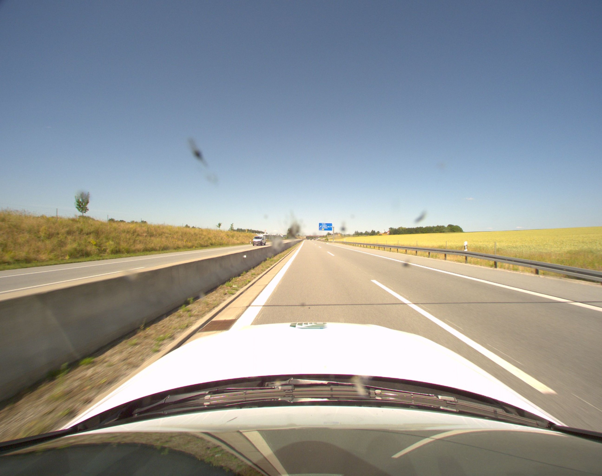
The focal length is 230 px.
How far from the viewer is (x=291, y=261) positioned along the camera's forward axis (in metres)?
15.4

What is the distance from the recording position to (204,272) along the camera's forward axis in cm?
654

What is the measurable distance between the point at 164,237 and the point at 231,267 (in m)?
29.5

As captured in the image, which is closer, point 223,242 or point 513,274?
point 513,274

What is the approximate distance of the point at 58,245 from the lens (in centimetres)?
1775

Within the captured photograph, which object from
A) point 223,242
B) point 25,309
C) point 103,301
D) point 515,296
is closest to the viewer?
point 25,309

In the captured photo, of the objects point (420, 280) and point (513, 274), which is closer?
point (420, 280)

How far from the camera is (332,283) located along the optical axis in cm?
754

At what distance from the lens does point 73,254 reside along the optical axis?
1775 centimetres

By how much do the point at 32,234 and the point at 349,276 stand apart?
24130mm

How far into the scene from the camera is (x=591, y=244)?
79.9 feet

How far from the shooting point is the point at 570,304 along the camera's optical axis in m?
4.92

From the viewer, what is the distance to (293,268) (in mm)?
11618

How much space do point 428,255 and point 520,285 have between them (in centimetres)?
1357

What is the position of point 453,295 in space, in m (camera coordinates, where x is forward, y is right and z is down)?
(5.82, 3.83, 1.49)

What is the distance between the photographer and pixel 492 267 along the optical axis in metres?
11.1

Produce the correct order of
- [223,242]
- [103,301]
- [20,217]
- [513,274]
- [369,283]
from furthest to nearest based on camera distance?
[223,242] > [20,217] > [513,274] > [369,283] > [103,301]

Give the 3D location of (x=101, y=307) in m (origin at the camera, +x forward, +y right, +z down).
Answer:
(3.23, -2.93, 1.00)

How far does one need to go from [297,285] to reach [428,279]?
478 centimetres

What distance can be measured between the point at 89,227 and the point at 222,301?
2594cm

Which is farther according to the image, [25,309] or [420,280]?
[420,280]

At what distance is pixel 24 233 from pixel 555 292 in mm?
29639

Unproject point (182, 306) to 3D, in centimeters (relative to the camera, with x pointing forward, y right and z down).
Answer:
(484, -263, 147)
